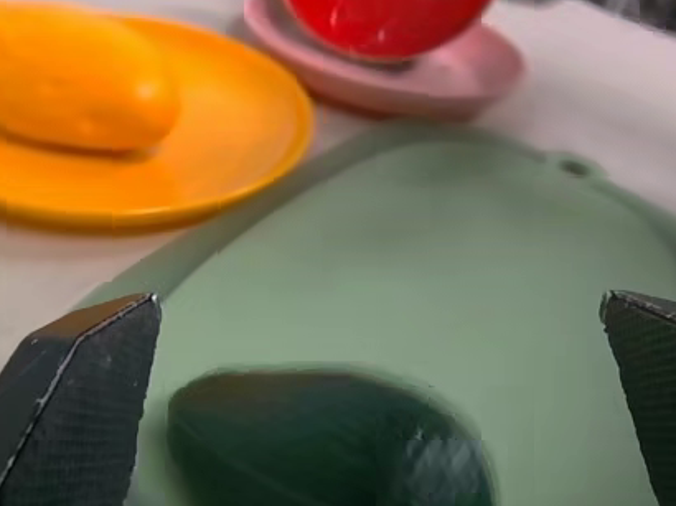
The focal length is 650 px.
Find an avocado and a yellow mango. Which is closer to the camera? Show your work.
Avocado: pixel (350, 493), depth ≈ 13.7 cm
Yellow mango: pixel (53, 73), depth ≈ 26.4 cm
Depths: 13.7 < 26.4
Closer: avocado
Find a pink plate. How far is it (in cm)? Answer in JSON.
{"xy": [478, 66], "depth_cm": 44.0}
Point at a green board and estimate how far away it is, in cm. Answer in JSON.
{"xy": [445, 262], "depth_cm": 27.3}
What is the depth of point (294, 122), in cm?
32.7
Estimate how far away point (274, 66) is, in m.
0.362
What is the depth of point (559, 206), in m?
0.327
